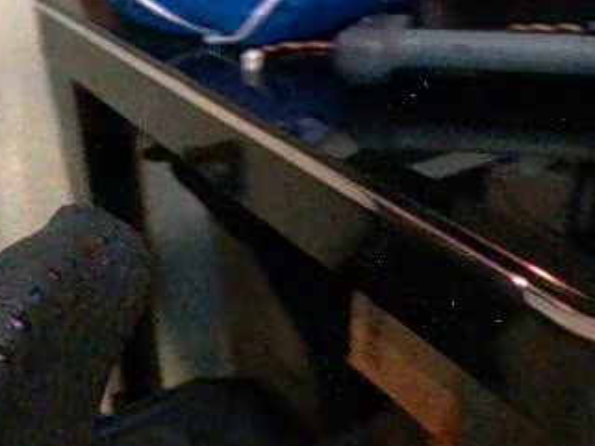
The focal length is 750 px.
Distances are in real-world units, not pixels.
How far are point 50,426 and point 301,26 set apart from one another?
1.625ft

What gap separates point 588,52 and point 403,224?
17.1 cm

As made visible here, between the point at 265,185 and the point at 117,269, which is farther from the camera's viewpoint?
the point at 265,185

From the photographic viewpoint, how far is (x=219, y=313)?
1.101 metres

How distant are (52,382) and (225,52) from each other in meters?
0.493

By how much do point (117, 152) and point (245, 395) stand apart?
1.037 ft

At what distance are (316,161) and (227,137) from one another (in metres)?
0.100

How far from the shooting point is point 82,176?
0.862 m

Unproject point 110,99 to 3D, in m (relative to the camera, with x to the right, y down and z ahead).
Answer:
(-0.162, -0.109, 0.653)

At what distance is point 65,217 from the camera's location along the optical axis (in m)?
0.094

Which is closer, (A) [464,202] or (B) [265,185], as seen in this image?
(A) [464,202]

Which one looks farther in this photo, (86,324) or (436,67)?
(436,67)

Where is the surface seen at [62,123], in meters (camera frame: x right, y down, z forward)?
(-0.266, -0.115, 0.856)

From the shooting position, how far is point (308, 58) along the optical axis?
0.524m

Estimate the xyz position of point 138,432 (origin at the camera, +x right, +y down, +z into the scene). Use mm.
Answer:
(-176, 231, 859)

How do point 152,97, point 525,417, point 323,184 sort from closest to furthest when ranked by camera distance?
point 525,417
point 323,184
point 152,97

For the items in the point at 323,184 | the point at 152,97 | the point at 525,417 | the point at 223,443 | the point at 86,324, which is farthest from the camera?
the point at 223,443

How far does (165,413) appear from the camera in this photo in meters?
0.879

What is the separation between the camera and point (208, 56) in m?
0.541

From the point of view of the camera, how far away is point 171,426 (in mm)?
863

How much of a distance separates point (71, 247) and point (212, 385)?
0.845 metres

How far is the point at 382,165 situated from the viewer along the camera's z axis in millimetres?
376

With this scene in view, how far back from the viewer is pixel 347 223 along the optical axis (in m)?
0.387
